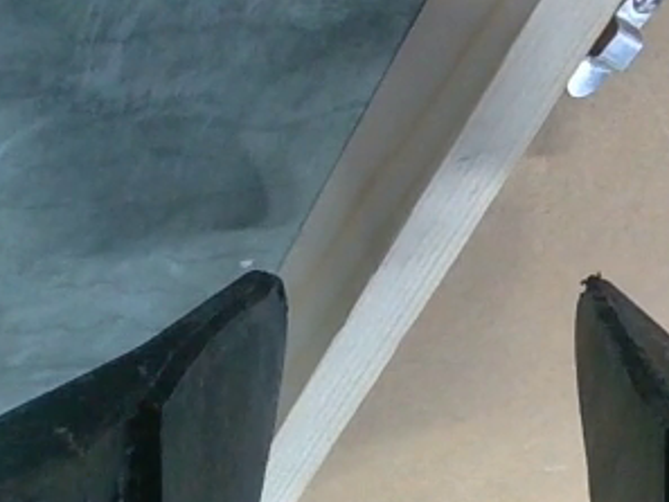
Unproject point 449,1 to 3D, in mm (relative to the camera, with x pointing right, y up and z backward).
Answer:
(17, 37, -141)

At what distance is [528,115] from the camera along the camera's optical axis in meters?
0.147

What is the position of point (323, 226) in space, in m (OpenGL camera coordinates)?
(-0.001, 0.004, -0.166)

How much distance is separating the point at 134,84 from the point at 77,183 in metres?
0.018

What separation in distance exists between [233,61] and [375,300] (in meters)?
0.048

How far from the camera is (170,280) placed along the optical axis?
0.541 ft

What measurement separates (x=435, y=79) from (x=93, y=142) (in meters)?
0.050

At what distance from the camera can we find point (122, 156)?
14.3 cm

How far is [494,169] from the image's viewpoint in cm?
15.3

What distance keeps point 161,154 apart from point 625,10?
7.7 cm

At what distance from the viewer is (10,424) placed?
0.093 metres

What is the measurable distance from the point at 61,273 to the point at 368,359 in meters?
0.054

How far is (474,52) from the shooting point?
13.8cm

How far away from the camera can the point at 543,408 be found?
245 mm

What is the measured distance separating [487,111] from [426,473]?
0.127 meters

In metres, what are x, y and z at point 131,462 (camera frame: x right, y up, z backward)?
(-0.017, -0.018, -0.087)

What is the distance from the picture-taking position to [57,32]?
12.5cm

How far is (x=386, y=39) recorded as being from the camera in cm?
14.7
